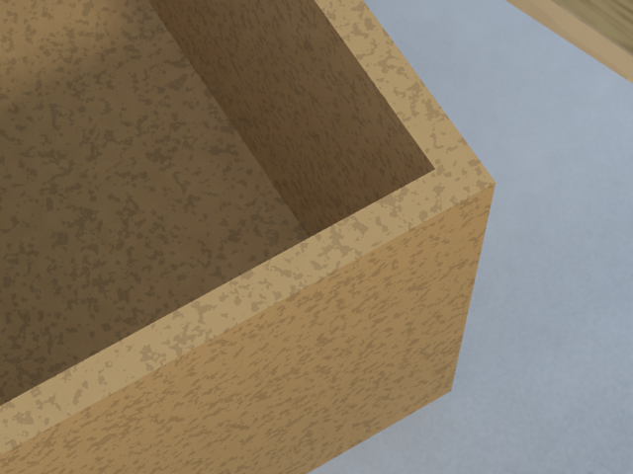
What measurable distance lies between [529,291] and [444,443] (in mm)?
50

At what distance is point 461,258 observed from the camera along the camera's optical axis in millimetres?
502

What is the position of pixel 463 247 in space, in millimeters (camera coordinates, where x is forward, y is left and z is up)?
(497, -33, -2)

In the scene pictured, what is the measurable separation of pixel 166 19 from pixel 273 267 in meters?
0.17

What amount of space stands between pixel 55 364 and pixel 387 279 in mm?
127

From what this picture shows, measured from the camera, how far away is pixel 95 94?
2.020 ft

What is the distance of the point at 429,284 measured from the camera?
0.51m

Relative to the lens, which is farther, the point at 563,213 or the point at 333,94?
the point at 563,213

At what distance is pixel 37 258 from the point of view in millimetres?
594

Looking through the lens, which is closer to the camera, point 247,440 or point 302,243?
point 302,243

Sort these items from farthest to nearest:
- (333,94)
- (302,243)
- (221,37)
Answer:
1. (221,37)
2. (333,94)
3. (302,243)

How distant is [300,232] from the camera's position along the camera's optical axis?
59.9 centimetres

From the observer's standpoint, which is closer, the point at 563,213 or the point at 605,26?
the point at 563,213

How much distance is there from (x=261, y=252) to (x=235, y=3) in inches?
3.03

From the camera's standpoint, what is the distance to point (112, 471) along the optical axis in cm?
49.0

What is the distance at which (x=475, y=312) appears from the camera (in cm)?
59.3

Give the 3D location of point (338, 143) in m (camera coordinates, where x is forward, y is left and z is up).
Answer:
(0.531, -0.005, 0.022)

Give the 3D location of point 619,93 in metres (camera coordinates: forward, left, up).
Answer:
(0.624, -0.085, 0.040)

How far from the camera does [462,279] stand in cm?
51.5

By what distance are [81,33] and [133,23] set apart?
0.01 meters

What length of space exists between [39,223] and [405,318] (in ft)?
0.42

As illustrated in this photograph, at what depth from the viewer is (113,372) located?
1.489ft

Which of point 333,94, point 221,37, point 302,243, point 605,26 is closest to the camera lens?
point 302,243
